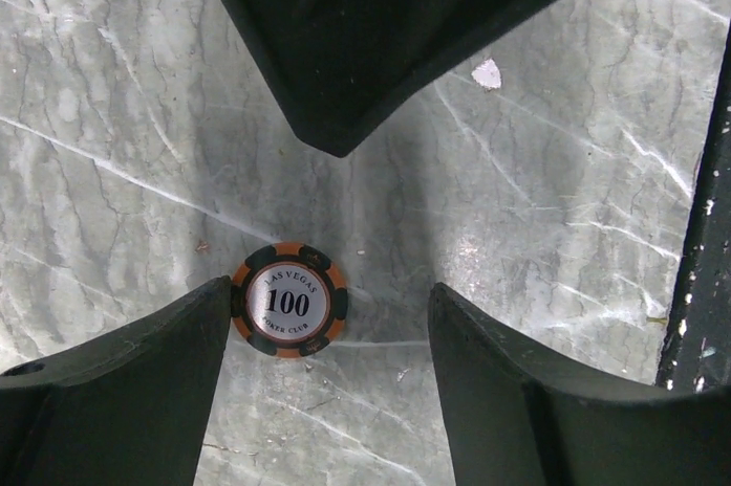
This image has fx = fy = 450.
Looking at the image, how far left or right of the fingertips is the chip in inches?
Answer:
0.5 inches left
